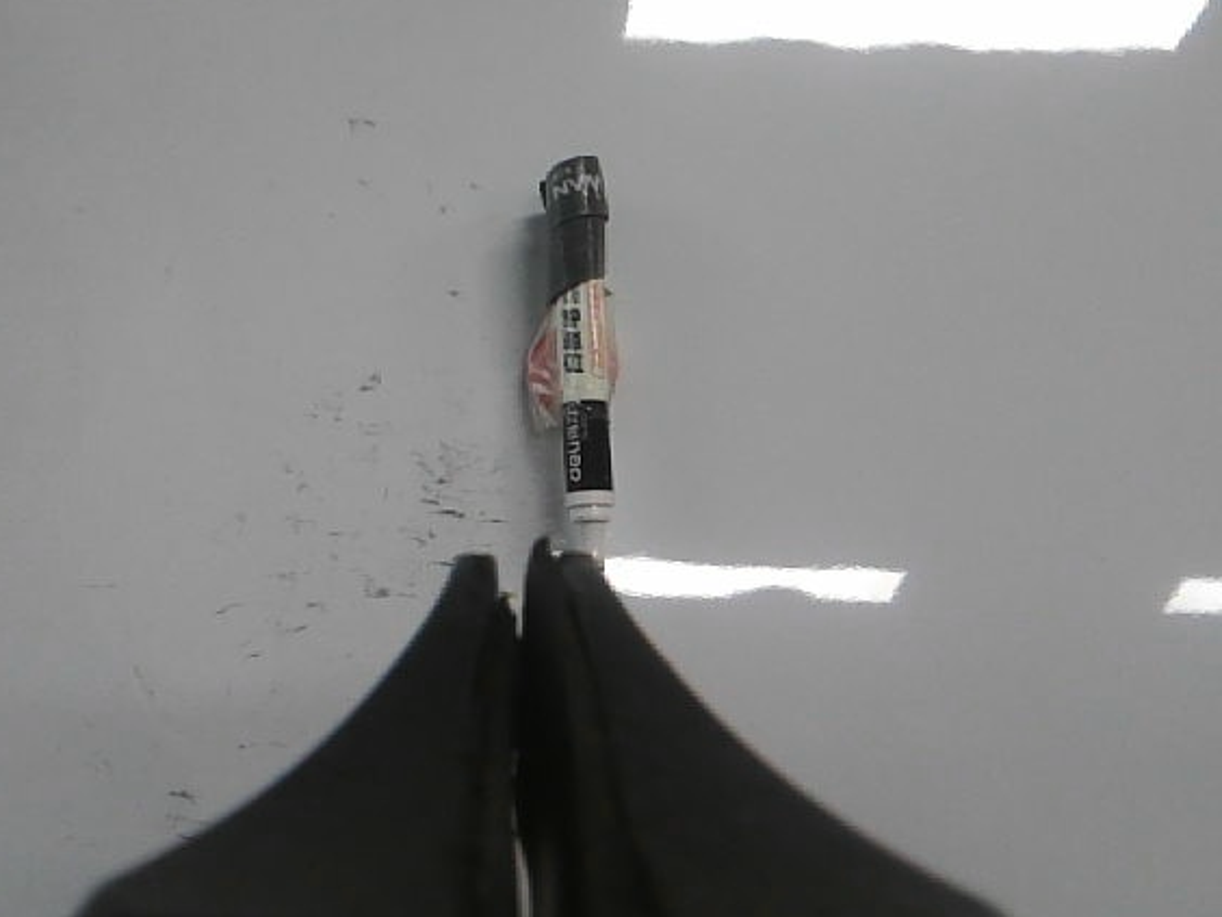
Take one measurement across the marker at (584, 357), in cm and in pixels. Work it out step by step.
Actual span ≈ 2.8 cm
Opposite edges: (529, 357), (616, 357)
Apparent span = 616 − 529 = 87 px
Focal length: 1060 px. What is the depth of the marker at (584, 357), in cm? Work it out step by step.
Distance from the camera = focal length × actual span / apparent span = 1060 × 2.8 / 87 = 34.1 cm
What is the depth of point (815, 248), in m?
0.36
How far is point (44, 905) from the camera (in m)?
0.31
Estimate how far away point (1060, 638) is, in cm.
33.9
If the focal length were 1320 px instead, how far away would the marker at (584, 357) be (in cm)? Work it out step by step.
Distance from the camera = focal length × actual span / apparent span = 1320 × 2.8 / 87 = 42.5 cm
